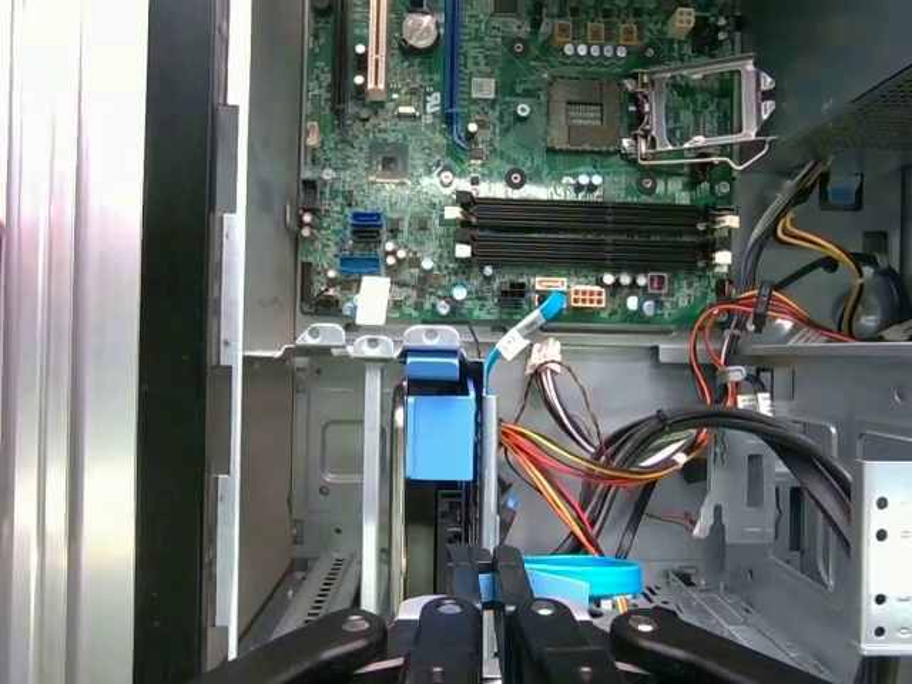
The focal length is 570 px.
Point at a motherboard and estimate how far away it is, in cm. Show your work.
Location: (479, 174)
Endpoints: (302, 163), (724, 163)
Apparent size = 724 - 302 = 422 px
Physical size ≈ 23.7 cm
Depth = focal length × physical size / apparent size = 570 × 23.7 / 422 = 32.0 cm
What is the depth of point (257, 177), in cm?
24.3
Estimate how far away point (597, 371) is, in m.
0.327
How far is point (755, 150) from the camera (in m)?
0.298
